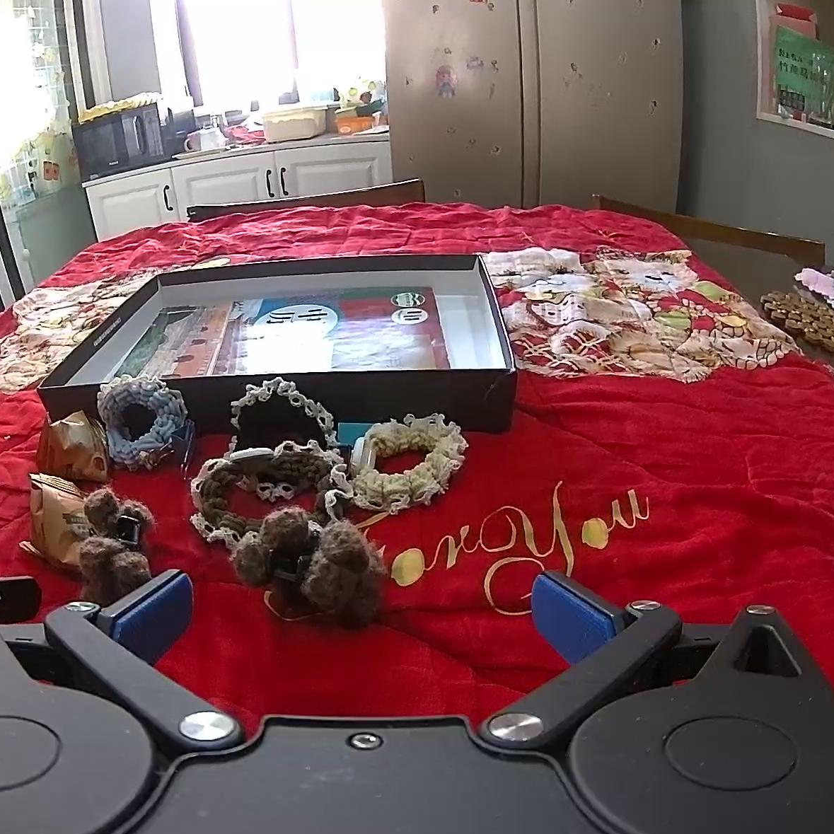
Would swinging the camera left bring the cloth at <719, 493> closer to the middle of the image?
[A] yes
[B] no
[B]
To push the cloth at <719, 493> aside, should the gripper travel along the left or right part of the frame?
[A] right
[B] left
[A]
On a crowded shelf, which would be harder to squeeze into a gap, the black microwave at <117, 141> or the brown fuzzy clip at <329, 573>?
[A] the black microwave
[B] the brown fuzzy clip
[A]
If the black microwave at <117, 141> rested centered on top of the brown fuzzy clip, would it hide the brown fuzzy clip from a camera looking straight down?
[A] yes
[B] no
[A]
